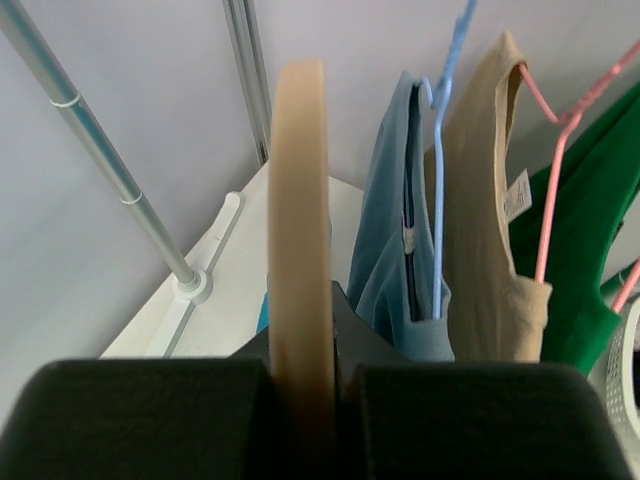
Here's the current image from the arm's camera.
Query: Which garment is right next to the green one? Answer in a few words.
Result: the beige garment
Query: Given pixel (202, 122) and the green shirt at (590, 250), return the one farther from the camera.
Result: Pixel (202, 122).
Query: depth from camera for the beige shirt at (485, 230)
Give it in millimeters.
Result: Approx. 301 millimeters.
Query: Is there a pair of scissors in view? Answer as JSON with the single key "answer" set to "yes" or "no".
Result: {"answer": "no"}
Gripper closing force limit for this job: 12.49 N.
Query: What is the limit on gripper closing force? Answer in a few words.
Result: 12.49 N
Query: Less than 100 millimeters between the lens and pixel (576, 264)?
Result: No.
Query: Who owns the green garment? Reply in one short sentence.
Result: I can't tell from the photo who owns it.
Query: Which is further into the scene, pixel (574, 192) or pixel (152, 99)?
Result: Pixel (152, 99).
